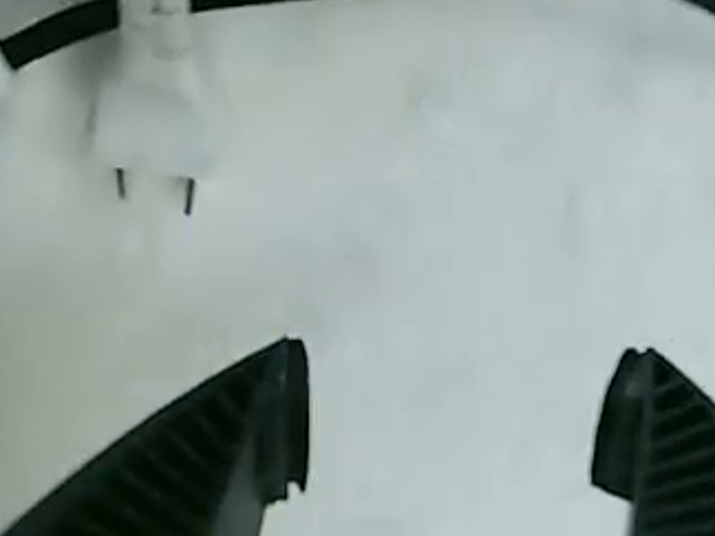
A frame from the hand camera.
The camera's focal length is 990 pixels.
(1) Range to the plug near (153, 120)?
a) 1.6 inches
b) 3.2 inches
c) 12.8 inches
d) 6.4 inches
Solution: d)
(2) Does the surface at (579, 93) appear deeper in the image than the surface at (261, 1)?
a) Yes
b) No
Solution: a)
(3) Report the point-to-point distance between the surface at (495, 506) and the table near (532, 256).
a) 0.2 inches
b) 2.2 inches
c) 0.5 inches
d) 1.1 inches
Solution: b)
